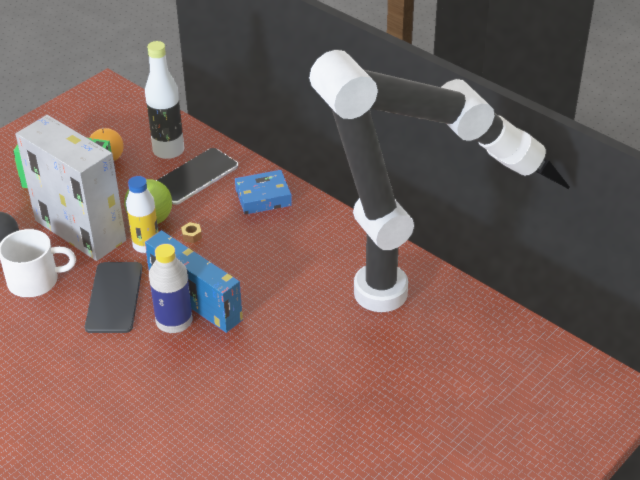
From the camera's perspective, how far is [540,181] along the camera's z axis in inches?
81.75

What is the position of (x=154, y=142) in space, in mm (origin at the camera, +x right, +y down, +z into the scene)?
(-310, -182, 2228)

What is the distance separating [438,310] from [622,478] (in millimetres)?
674

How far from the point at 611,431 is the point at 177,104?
96.9 centimetres

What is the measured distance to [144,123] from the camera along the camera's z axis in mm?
2324

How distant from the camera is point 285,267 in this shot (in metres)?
2.02

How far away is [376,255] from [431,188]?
0.44m

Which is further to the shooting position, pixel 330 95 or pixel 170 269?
pixel 170 269

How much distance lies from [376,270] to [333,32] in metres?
0.56

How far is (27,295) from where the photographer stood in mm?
1973

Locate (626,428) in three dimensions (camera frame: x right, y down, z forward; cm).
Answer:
(45.3, 27.9, 176.2)

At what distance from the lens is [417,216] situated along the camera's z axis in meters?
2.36

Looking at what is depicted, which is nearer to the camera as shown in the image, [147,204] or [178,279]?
[178,279]

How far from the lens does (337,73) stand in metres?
1.61

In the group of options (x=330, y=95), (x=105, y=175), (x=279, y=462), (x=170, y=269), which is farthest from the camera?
(x=105, y=175)

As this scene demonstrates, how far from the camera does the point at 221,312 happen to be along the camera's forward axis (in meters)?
1.89

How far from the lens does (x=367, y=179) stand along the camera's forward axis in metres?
1.75
